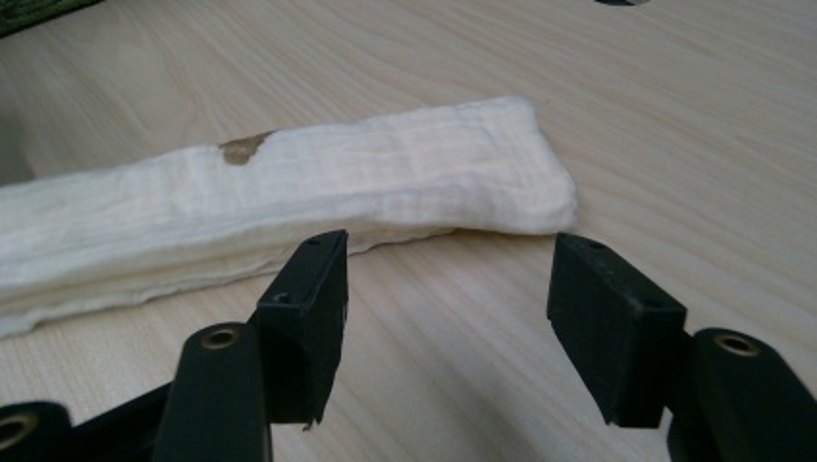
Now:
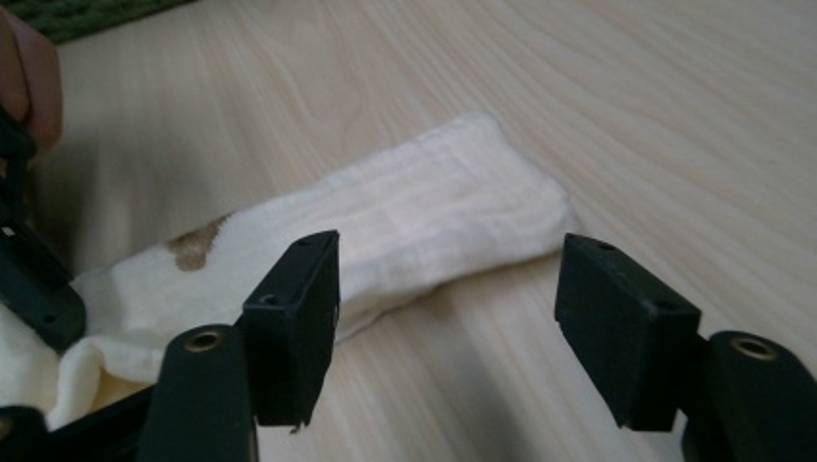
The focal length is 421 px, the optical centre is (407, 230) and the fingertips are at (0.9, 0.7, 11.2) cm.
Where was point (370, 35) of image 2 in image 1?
[200, 50]
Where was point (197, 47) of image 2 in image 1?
[8, 80]
